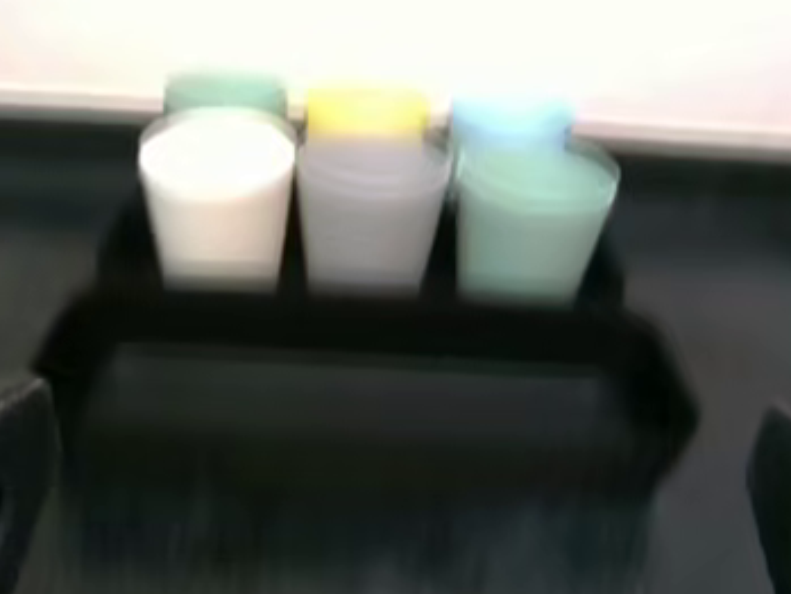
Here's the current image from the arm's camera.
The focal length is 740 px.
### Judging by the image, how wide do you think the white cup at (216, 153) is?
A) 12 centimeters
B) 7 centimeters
B

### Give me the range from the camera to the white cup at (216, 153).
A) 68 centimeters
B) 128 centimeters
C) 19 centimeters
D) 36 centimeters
D

